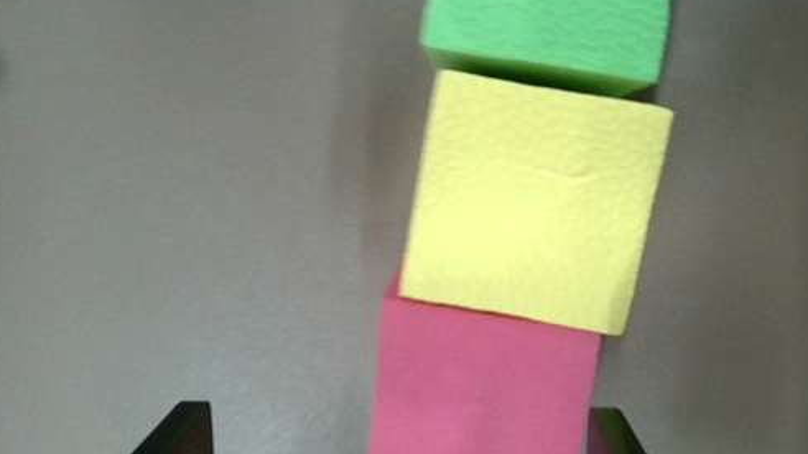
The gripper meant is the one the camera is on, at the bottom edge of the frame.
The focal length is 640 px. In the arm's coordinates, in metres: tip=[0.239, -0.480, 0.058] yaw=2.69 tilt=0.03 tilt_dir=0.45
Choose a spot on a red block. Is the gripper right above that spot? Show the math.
Red block: at (481, 408)
Going straight down, the gripper lands at: (403, 427)
Gap right in the picture ~ 0.021 m
Gap up in the picture ~ 0.005 m
Picture right, in the arm's axes = (cos(yaw), sin(yaw)) = (cos(2.69), sin(2.69)) = (-0.900, 0.436)
Picture up, in the arm's axes = (-sin(yaw), cos(yaw)) = (-0.436, -0.900)
Move = gap right * picture right + gap up * picture up = 0.021 * (-0.900, 0.436) + 0.005 * (-0.436, -0.900) = (-0.021, 0.005) m
Target = tip + move = (0.239, -0.480) + (-0.021, 0.005) = (0.218, -0.475) m
Length of the move = sqrt((-0.021)**2 + 0.005**2) = 0.022 m
Lined up (within 0.02 m)? 0.022 >= 0.02, so no
